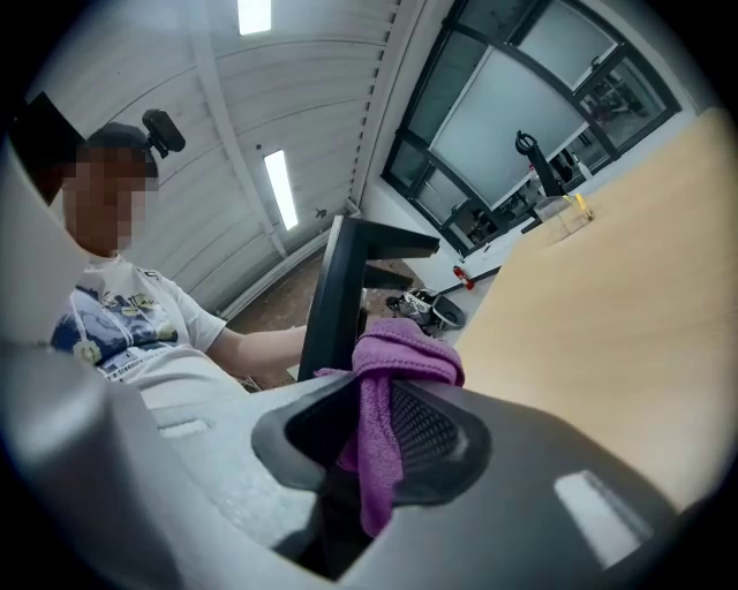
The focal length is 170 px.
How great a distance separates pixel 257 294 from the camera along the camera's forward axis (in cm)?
263.2

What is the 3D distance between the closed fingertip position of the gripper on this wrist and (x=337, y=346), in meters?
0.030

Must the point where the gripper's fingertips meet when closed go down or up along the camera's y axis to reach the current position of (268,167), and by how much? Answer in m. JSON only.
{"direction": "up", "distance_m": 1.118}

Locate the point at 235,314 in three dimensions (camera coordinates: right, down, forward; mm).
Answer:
(-2267, 343, 2430)

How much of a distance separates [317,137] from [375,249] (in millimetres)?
2343

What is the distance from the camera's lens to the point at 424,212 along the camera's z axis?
2.682 metres

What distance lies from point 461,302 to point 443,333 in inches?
25.10

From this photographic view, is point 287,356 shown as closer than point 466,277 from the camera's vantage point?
Yes

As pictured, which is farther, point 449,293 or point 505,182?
point 449,293

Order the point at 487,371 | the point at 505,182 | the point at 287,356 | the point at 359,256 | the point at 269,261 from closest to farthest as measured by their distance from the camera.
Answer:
1. the point at 359,256
2. the point at 487,371
3. the point at 287,356
4. the point at 505,182
5. the point at 269,261

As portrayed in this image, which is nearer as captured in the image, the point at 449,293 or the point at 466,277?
the point at 466,277

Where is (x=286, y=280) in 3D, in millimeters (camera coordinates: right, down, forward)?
(-1590, -226, 2979)

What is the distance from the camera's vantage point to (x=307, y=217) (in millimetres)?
2749

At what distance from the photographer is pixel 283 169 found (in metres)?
1.303

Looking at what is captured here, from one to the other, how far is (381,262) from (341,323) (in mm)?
3381

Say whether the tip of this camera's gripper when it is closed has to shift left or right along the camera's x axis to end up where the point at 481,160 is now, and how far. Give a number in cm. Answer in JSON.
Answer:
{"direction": "right", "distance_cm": 126.3}

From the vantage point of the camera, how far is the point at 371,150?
6.911 feet

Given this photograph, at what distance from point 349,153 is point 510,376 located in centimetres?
298.0

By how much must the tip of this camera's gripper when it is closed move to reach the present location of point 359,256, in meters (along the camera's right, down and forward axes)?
(-0.006, -0.085, 0.042)

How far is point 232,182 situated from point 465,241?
124.58 inches

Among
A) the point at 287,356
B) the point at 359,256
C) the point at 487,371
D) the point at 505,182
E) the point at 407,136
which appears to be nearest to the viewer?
the point at 359,256

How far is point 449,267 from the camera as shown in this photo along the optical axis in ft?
9.085

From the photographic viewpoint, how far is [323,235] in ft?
9.687

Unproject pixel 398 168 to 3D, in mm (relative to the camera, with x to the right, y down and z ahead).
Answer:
(398, -2074, 2560)

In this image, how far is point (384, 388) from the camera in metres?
0.095

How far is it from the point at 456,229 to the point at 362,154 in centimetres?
186.1

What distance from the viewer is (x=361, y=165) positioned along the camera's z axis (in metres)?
2.428
